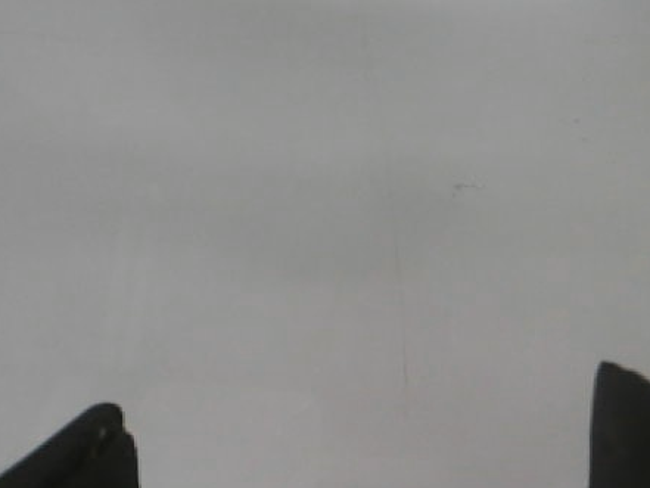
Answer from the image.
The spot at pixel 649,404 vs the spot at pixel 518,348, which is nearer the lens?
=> The spot at pixel 649,404.
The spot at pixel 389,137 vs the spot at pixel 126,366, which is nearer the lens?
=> The spot at pixel 389,137.
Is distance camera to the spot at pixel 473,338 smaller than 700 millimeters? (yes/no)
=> Yes.
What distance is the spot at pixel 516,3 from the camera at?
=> Approximately 291 millimeters.
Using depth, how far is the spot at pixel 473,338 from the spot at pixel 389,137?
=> Approximately 101 millimeters.
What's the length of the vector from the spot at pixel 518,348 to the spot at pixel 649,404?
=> Approximately 236 millimeters.
